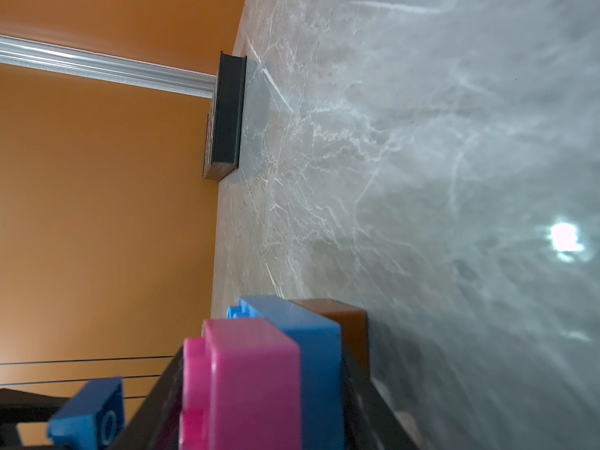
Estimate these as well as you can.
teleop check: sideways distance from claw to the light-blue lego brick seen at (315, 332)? Right: 0.014 m.
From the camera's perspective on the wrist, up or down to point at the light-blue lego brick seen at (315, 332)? Up.
